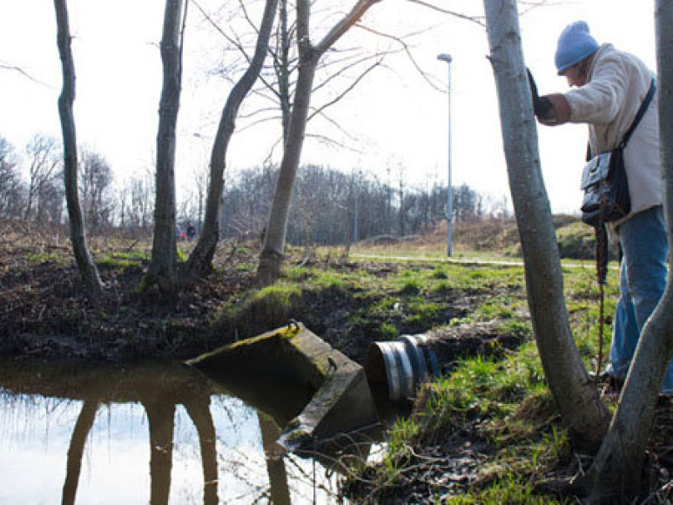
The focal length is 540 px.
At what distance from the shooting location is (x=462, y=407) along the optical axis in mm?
3705

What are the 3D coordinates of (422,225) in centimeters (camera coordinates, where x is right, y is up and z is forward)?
(980, 302, 6154)

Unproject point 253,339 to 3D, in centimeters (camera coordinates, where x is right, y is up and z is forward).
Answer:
(-98, -102, 641)

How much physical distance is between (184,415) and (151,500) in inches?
70.2

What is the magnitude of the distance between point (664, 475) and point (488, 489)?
77 centimetres

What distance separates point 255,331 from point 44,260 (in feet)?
15.8

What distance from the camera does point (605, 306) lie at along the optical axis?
17.0 ft

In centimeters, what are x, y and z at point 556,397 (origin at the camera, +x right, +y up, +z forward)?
(104, -68, 254)

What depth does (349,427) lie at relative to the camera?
4.37 meters

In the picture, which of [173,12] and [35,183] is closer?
[173,12]

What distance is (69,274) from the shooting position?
915 cm

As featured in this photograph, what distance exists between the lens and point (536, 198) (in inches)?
94.5

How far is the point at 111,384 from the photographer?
20.3 feet

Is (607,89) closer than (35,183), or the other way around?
(607,89)

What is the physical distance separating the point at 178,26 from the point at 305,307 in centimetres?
495

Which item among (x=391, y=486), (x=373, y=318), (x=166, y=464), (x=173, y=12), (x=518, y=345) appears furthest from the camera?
(x=173, y=12)

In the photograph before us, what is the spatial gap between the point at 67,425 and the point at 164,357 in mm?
2557

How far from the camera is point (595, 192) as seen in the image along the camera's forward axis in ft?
9.38

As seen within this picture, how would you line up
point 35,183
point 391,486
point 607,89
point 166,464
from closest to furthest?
point 607,89
point 391,486
point 166,464
point 35,183

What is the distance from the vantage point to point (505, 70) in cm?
244

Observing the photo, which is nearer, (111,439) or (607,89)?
(607,89)

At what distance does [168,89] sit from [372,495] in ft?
24.4

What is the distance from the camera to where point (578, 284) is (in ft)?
21.9
